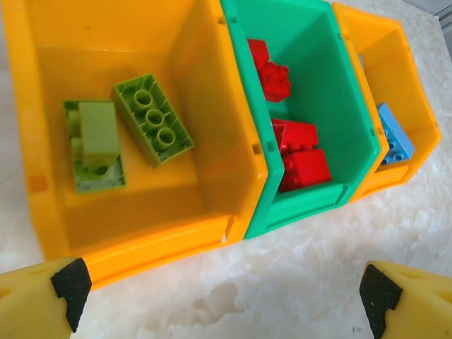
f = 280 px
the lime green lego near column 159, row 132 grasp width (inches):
1.4
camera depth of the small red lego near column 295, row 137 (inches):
9.8
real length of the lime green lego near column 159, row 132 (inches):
2.5
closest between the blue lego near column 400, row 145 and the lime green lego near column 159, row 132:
lime green lego
